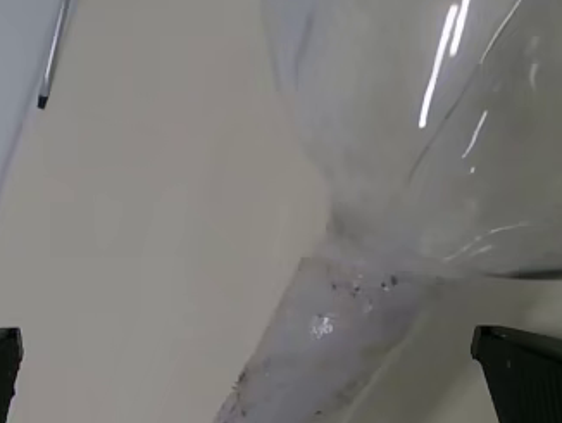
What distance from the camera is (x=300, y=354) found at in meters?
0.10

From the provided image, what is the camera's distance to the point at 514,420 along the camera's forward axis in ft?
0.30

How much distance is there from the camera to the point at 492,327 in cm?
9.9

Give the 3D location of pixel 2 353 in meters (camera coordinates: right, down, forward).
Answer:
(-0.038, 0.019, 0.087)

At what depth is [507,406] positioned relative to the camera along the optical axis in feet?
0.31

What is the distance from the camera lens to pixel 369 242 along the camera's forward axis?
0.339ft

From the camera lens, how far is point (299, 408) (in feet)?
0.34

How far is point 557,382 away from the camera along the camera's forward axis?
0.08m

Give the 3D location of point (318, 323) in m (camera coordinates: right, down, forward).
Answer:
(0.005, 0.017, 0.103)

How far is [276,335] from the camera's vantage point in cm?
10.2

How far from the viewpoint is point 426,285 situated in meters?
0.10
